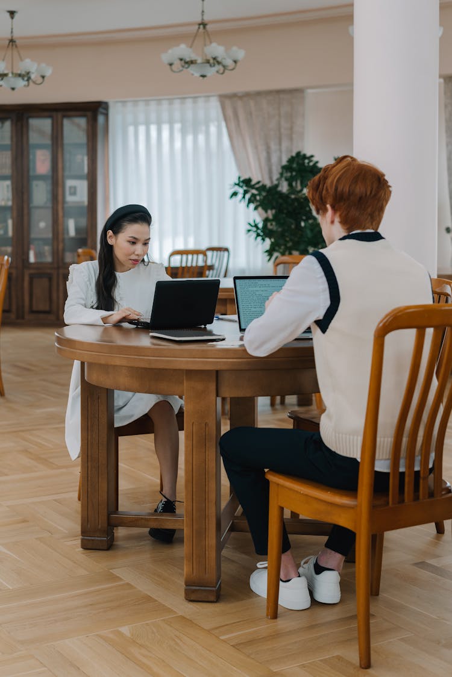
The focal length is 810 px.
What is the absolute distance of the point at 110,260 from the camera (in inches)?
115

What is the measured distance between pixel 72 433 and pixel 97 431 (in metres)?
0.19

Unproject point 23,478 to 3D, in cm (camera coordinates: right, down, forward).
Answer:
(-86, 60, 346)

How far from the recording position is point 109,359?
7.02 ft

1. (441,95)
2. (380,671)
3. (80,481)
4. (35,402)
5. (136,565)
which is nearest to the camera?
(380,671)

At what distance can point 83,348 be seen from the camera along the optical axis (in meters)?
2.22

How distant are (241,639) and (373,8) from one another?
230cm

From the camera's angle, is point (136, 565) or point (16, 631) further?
point (136, 565)

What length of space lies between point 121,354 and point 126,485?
1396 mm

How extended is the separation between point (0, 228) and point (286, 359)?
8432 millimetres

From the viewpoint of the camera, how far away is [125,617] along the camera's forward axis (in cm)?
213

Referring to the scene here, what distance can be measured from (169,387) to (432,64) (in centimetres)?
173

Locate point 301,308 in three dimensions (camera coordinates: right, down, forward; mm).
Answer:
(171, -70, 1857)

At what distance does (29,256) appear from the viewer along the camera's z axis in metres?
9.80

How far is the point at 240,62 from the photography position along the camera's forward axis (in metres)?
8.95

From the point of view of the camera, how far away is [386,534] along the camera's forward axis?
2830mm

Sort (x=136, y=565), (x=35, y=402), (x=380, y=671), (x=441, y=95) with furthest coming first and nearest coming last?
(x=441, y=95), (x=35, y=402), (x=136, y=565), (x=380, y=671)

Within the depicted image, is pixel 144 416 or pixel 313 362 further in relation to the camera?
pixel 144 416

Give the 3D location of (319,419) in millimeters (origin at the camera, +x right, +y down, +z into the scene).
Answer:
(301, 260, 2611)

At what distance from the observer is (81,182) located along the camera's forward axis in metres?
9.66

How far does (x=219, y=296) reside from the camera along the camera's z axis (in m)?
4.29

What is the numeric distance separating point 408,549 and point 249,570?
0.57m

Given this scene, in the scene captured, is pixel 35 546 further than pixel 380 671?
Yes
